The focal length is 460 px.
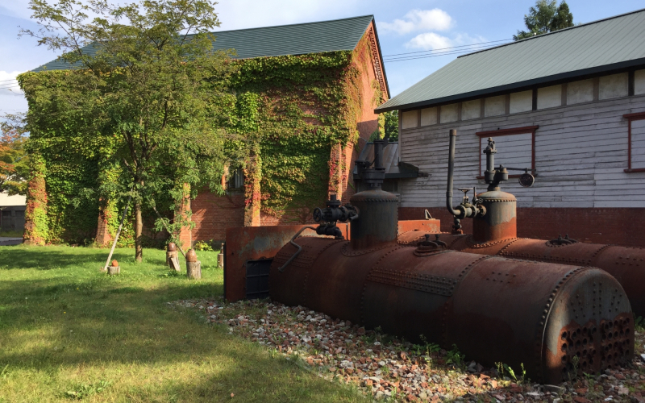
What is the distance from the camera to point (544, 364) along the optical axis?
15.8ft

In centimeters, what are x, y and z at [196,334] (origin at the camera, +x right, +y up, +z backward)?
(-188, -198, -691)

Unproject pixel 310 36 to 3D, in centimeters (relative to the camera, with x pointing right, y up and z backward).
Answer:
(-66, 870, -2445)

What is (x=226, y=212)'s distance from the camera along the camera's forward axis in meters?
22.1

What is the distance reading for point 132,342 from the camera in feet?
20.9

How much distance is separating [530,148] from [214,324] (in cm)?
1286

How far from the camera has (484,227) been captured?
8562mm

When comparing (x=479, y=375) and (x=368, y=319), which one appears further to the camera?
(x=368, y=319)

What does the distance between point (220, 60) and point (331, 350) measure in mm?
11556

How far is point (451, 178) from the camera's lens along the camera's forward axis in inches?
295

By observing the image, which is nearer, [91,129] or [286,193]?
[91,129]

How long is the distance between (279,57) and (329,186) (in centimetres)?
634

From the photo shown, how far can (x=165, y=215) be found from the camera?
22.8 meters

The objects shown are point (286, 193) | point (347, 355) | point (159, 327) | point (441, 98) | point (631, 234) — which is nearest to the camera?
point (347, 355)

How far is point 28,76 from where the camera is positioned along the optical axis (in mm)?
15102

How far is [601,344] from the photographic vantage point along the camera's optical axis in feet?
17.2

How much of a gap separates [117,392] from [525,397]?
4110mm

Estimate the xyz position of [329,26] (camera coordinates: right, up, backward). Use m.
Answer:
(0.38, 9.66, -25.52)

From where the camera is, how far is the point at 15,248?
21219 mm

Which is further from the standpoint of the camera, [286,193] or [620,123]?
[286,193]

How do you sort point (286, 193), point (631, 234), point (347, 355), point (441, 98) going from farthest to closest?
point (286, 193)
point (441, 98)
point (631, 234)
point (347, 355)

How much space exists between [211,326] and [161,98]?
338 inches

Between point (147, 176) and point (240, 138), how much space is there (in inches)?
217
